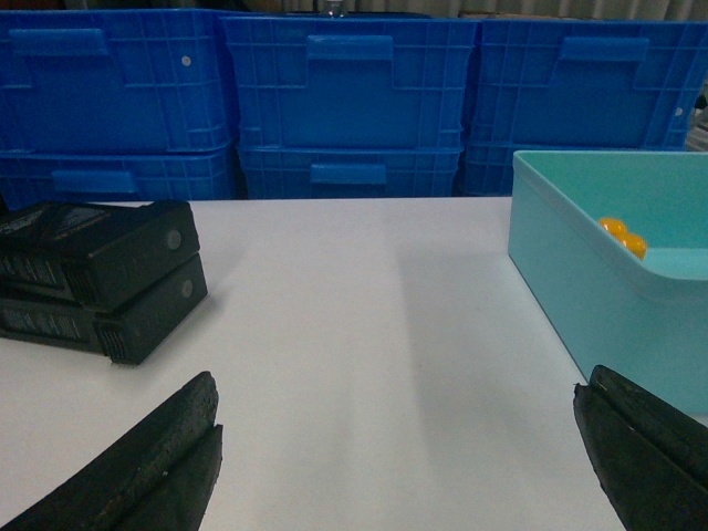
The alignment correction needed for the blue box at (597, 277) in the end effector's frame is 130 mm right and 64 mm down.
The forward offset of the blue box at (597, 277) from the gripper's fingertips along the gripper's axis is 152 mm.
